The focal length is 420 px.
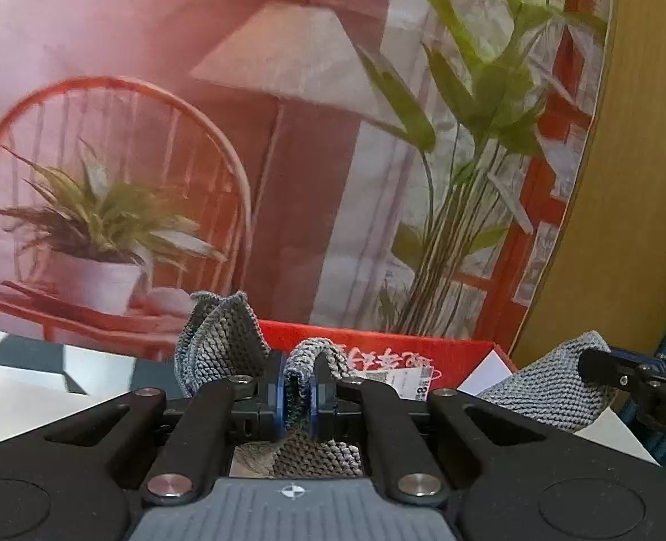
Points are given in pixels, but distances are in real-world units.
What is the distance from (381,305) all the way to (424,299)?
0.222ft

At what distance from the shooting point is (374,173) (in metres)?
0.546

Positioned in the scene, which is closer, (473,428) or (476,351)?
(473,428)

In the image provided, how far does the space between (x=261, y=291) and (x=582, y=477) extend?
55.3cm

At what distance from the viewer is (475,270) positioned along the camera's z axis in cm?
63.1

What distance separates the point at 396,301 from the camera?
64.2 centimetres

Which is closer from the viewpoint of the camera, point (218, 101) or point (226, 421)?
point (226, 421)

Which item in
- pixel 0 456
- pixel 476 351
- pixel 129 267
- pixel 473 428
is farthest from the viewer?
pixel 129 267

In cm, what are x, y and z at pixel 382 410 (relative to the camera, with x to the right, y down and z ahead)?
(1.1, 3.1, 8.8)

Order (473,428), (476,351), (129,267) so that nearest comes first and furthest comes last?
(473,428) → (476,351) → (129,267)

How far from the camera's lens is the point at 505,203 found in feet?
1.936

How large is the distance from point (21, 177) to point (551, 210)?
0.785 metres

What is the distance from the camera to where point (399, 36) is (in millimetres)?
472

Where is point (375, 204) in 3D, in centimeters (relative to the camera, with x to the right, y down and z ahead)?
(5.9, -8.9, 56.5)

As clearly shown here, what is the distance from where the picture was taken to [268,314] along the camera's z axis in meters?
0.608

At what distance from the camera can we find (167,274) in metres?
0.549

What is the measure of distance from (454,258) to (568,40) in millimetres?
390

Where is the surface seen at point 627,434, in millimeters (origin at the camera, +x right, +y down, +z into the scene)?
(458, 252, 490)

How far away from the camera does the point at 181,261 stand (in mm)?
545

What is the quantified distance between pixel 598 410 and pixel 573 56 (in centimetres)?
57.5

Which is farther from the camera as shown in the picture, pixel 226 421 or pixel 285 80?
pixel 285 80

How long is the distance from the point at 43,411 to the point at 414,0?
0.642m

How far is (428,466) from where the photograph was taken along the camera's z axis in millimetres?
65
